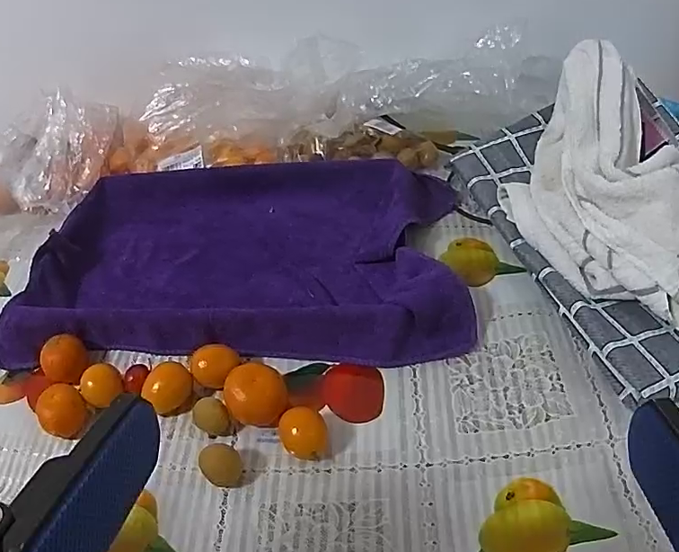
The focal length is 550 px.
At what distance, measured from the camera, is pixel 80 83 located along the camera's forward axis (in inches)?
25.00

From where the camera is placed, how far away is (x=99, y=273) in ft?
1.602

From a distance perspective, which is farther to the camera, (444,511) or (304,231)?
(304,231)

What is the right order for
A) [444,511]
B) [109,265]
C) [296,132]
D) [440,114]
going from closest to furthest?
1. [444,511]
2. [109,265]
3. [440,114]
4. [296,132]

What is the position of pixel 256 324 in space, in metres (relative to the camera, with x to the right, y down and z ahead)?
(-0.059, 0.034, 0.390)

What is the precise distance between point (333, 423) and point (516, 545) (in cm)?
14.1

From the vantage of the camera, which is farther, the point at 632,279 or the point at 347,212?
the point at 347,212

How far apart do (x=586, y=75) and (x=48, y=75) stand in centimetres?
64.4

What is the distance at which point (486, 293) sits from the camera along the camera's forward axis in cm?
42.9

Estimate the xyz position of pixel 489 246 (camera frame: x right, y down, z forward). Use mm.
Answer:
(131, -25, 473)

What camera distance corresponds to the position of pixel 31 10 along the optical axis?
0.569 metres

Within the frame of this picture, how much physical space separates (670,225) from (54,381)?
0.478m

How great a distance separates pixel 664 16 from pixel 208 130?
22.16 inches

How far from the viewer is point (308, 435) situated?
1.075ft

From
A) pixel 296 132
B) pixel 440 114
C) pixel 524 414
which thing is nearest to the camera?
pixel 524 414

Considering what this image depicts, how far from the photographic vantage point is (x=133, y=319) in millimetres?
400

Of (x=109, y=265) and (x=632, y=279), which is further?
(x=109, y=265)

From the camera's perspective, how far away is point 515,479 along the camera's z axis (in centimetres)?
30.6

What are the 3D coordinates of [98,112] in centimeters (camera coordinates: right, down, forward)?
(-29.3, -18.9, 59.8)

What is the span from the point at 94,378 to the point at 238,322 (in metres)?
0.115

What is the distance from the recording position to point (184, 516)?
0.310 metres

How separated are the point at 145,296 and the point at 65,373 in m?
0.105

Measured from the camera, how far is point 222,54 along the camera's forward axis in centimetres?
58.6
